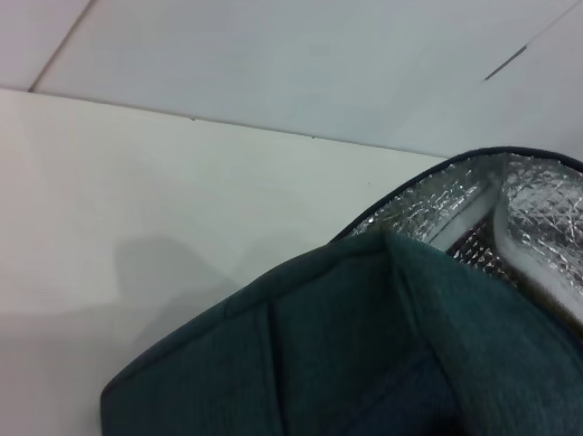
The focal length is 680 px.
[INFO] camera range to point (143, 38): 36.8 cm
[INFO] camera range to point (534, 15): 53.9 cm
[INFO] camera range to point (62, 239): 32.6 cm
[INFO] camera range to point (2, 12): 31.3 cm
